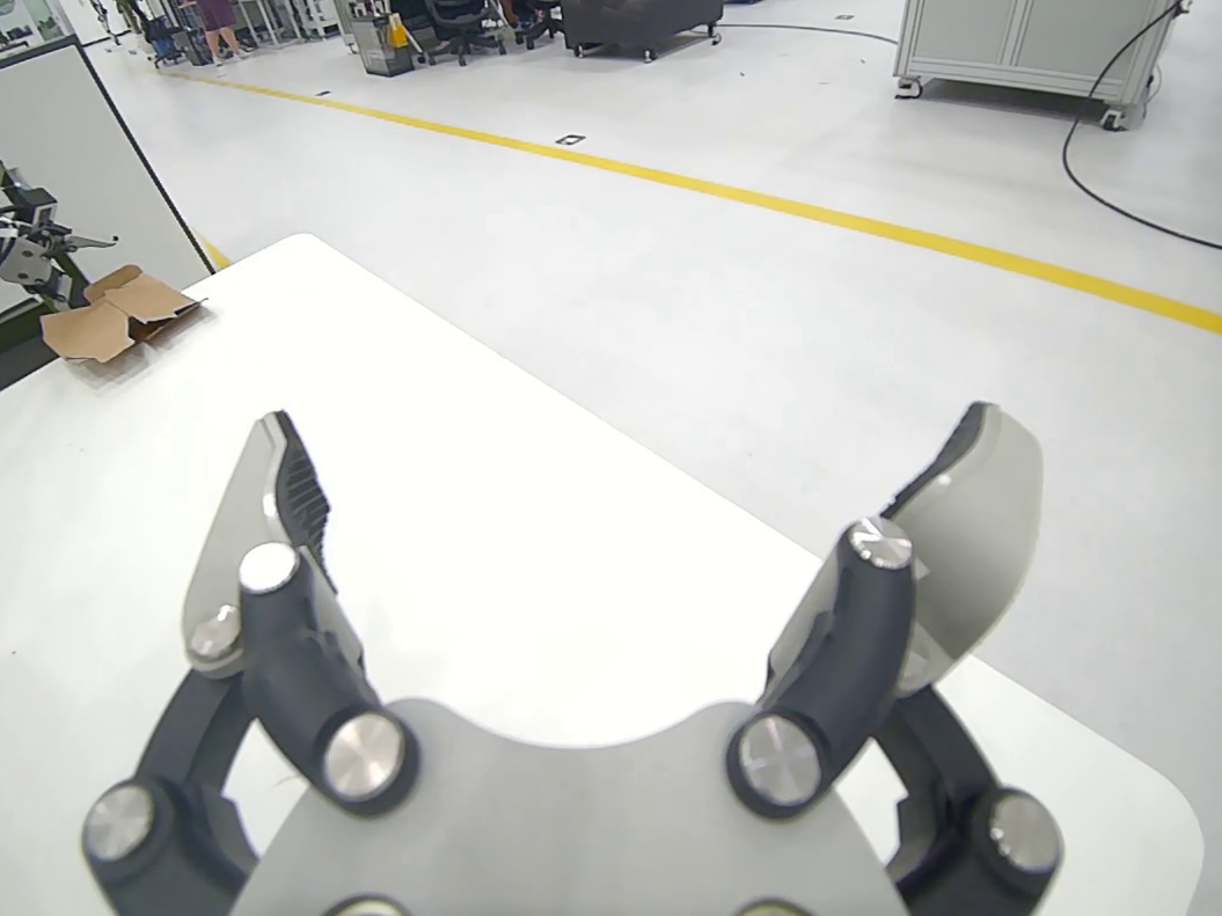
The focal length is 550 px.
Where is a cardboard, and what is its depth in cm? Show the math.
Pixel: (130, 309)
Edge pixels: (58, 353), (162, 283)
Apparent size = sqrt((162 - 58)^2 + (353 - 283)^2) = 125 px
Real size: about 13.2 cm
Depth = focal length * real size / apparent size = 550 * 13.2 / 125 = 58.1 cm
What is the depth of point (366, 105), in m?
3.317
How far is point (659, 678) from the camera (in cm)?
30.2
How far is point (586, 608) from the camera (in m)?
0.337
